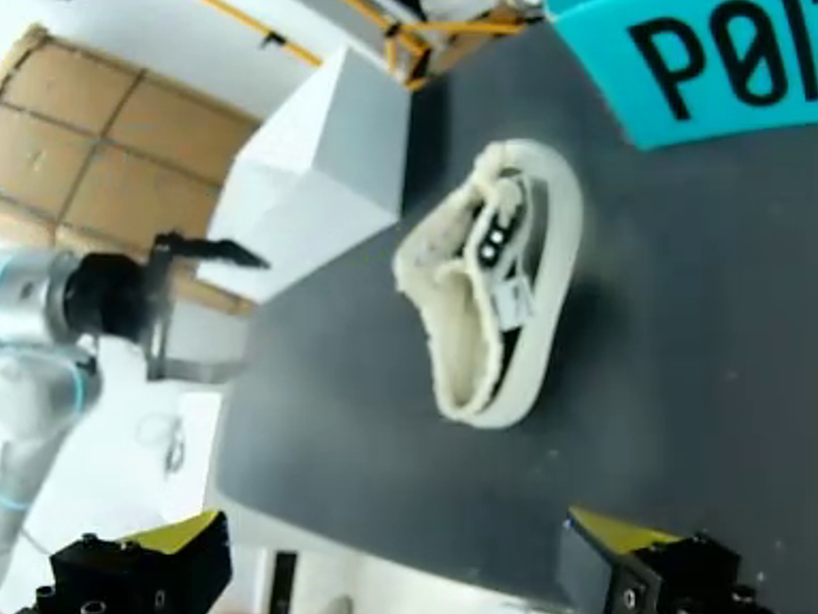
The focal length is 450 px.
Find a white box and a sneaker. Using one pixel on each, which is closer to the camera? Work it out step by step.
White box: pixel (318, 180), depth ≈ 50.1 cm
Sneaker: pixel (484, 269), depth ≈ 30.9 cm
Compare the depths: 30.9 < 50.1
Closer to the camera: sneaker
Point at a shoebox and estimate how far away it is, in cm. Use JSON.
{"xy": [706, 37], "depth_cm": 18.6}
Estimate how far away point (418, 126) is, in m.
0.61
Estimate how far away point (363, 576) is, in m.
1.46
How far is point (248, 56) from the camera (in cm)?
173.6
